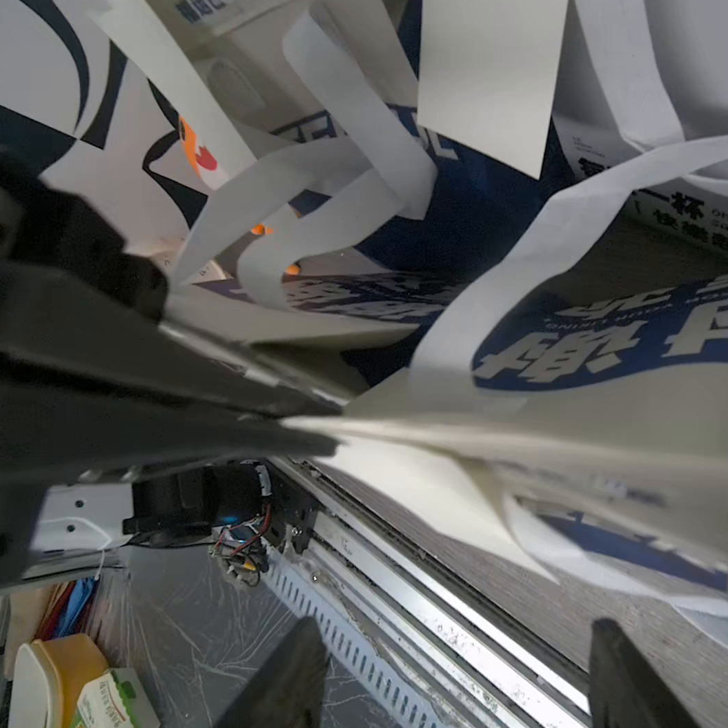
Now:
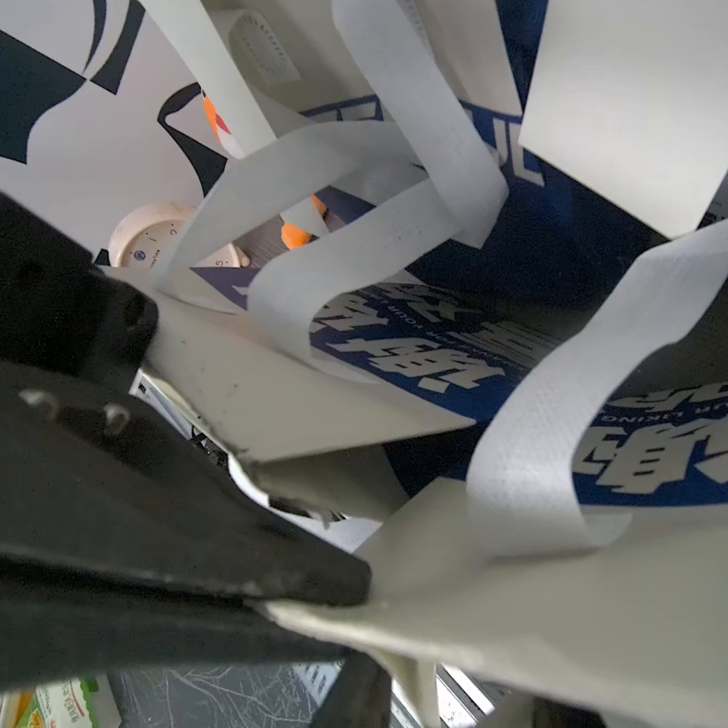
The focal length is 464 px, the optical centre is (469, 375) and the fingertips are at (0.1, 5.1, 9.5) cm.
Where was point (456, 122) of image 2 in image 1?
[387, 119]
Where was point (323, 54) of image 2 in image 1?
[280, 84]
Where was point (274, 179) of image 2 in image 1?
[254, 184]
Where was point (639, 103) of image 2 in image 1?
[497, 88]
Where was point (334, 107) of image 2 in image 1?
[295, 124]
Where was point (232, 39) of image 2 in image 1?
[211, 81]
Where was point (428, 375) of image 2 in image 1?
[389, 313]
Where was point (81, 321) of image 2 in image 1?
[125, 285]
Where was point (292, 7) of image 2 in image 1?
[252, 52]
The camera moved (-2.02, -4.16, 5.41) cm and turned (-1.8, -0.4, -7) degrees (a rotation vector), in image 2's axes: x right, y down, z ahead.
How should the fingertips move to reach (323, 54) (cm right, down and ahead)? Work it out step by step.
In image 1: (280, 84)
Lens distortion: small, but non-square pixels can throw off triangulation
Depth ≈ 19.8 cm
Right of the camera ≈ -6.2 cm
Down from the camera ≈ -12.8 cm
Offset = (right, down, depth) − fingertips = (-6.2, -12.8, 19.8) − (0.1, 5.1, 9.5) = (-6.3, -17.9, 10.3) cm
Between the fingers? no
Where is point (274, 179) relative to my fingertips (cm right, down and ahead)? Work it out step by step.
In image 1: (254, 184)
Lens distortion: small, but non-square pixels can throw off triangulation
Depth ≈ 20.2 cm
Right of the camera ≈ -8.5 cm
Down from the camera ≈ -8.0 cm
Offset = (right, down, depth) − fingertips = (-8.5, -8.0, 20.2) − (0.1, 5.1, 9.5) = (-8.6, -13.1, 10.7) cm
Between the fingers? no
